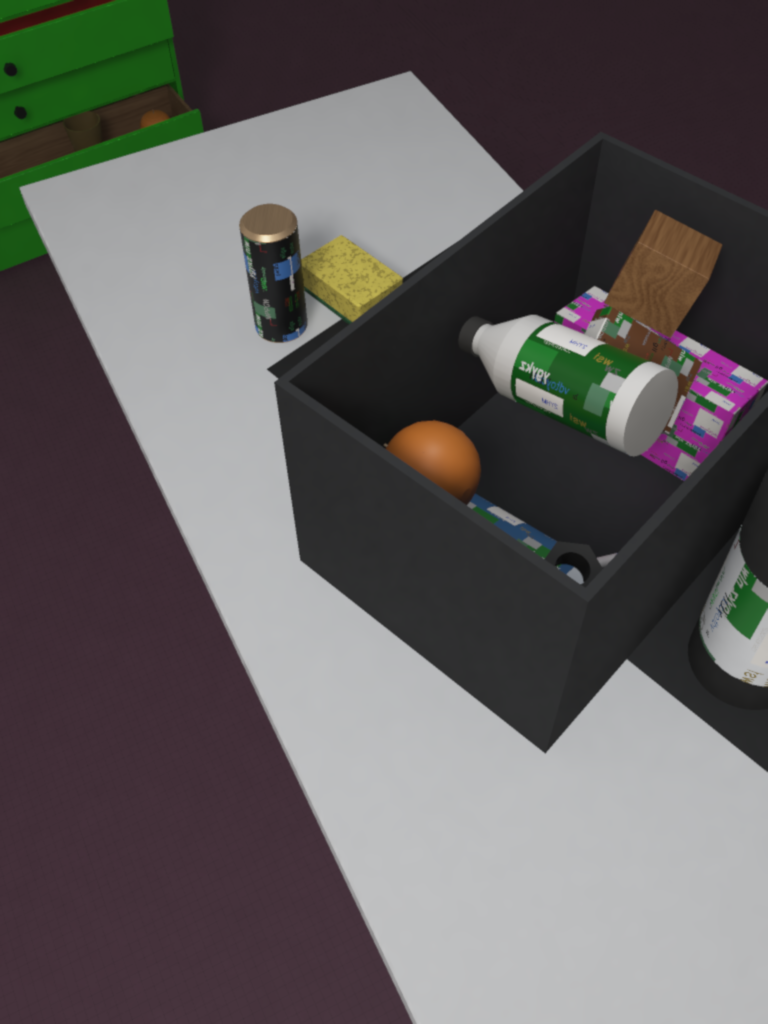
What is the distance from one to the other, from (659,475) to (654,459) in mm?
16

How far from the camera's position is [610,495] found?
0.909 metres

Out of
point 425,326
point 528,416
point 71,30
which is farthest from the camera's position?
point 71,30

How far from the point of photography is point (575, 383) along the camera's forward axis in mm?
742

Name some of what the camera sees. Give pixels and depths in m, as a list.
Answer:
- can (274, 272): 0.952 m
- block (664, 274): 0.784 m

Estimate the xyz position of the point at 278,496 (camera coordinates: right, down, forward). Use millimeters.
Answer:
(-94, -14, 919)

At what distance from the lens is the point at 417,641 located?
2.653 ft

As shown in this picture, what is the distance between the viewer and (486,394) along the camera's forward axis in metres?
0.965

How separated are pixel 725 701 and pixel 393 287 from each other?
0.506 m

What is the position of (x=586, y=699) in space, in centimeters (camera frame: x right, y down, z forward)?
(15.3, 14.1, 77.8)

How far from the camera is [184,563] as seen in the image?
197.9 centimetres

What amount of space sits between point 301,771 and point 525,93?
256.1 cm

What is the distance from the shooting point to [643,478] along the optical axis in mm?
920

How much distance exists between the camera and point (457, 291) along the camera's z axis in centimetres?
81.1

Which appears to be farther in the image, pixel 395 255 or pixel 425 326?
pixel 395 255

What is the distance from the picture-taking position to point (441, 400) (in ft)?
2.947

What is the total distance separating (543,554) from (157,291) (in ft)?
1.814

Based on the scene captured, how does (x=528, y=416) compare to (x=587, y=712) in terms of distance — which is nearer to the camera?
(x=587, y=712)
